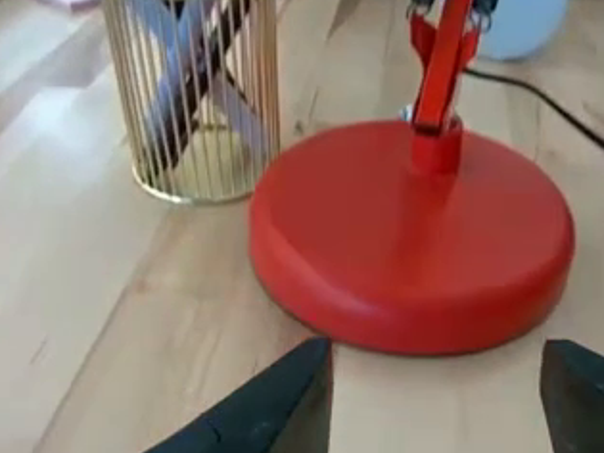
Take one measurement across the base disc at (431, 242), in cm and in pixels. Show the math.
True size ≈ 13.7 cm
Opposite edges: (252, 212), (568, 265)
Size in the image = √((568 - 252)² + (265 - 212)²) = 320 px
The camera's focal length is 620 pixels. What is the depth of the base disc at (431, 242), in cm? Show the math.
Distance = focal length × true size / size in the image = 620 × 13.7 / 320 = 26.5 cm
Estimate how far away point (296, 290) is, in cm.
24.8
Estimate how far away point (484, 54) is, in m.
0.48
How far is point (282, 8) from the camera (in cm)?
52.9
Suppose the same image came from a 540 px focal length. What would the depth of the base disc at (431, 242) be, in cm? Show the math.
Distance = focal length × true size / size in the image = 540 × 13.7 / 320 = 23.1 cm
